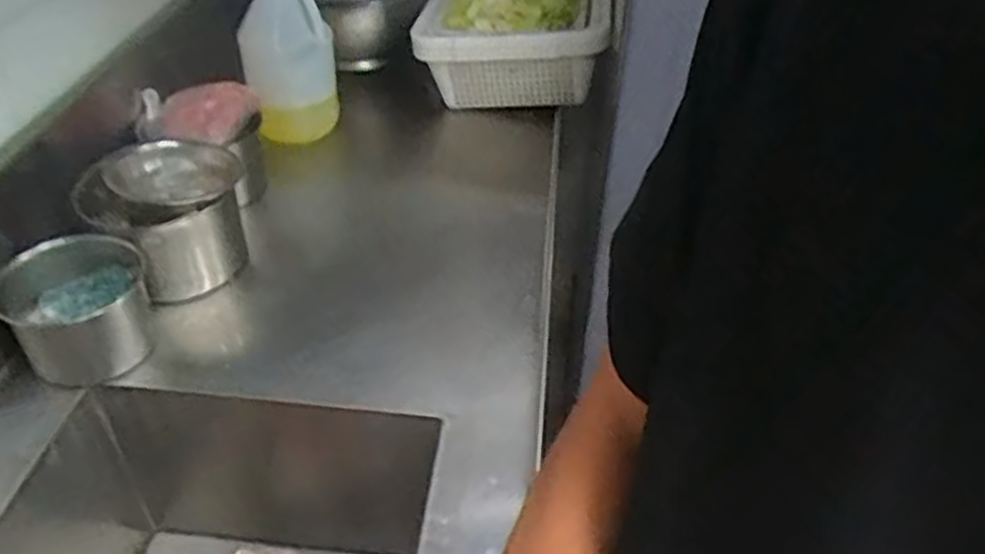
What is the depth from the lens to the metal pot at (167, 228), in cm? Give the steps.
Edge pixels: (75, 211), (239, 211)
Physical size across the line of sight ≈ 21.4 cm
Apparent size = 239 - 75 = 164 px
Focal length ≈ 770 px
Depth = focal length × physical size / apparent size = 770 × 21.4 / 164 = 100.5 cm
